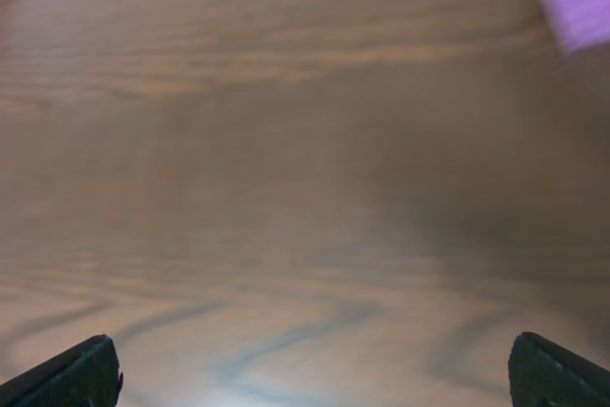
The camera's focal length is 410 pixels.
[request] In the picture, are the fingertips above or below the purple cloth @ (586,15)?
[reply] below
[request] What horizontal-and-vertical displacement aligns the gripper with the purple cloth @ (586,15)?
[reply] right by 0.183 metres, up by 0.083 metres
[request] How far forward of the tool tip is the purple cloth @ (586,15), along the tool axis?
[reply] about 0.225 metres
